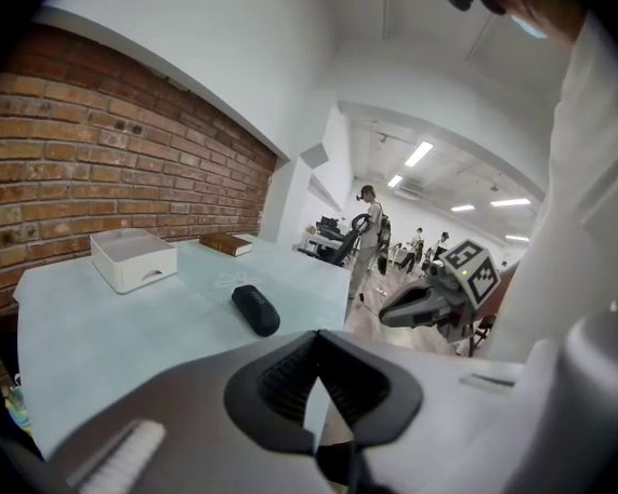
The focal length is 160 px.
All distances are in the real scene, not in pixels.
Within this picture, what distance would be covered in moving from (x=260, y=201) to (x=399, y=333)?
213.9cm

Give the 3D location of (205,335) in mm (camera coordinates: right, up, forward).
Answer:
(-208, -176, 269)

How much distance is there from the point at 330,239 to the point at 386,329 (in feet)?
4.586

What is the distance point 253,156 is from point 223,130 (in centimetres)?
32.1

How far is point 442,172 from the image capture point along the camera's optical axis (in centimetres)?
327.2

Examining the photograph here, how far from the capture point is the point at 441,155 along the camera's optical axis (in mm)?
2646

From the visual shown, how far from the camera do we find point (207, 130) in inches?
25.16

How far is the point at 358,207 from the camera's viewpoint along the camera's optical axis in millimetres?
5357

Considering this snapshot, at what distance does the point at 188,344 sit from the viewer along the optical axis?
23.4 centimetres

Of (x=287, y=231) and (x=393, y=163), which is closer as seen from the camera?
(x=287, y=231)

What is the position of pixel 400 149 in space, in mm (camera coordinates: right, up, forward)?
(2105, 2270, 3170)

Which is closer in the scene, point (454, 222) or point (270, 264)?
point (270, 264)

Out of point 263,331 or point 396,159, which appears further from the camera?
point 396,159

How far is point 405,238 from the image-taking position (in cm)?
508.3

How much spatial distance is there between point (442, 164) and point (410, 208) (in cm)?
210.4

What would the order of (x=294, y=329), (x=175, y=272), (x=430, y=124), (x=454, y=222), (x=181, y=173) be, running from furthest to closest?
(x=454, y=222) → (x=430, y=124) → (x=181, y=173) → (x=175, y=272) → (x=294, y=329)

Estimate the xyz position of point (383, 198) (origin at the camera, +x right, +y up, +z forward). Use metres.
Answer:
(2.505, 1.659, 5.114)

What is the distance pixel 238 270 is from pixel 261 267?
115 mm

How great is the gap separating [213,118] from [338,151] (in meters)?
2.474

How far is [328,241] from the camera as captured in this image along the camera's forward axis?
2.060 meters

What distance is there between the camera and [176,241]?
2.313 ft

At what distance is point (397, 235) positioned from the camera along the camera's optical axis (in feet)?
16.865

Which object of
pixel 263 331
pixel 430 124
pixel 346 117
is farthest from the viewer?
pixel 346 117
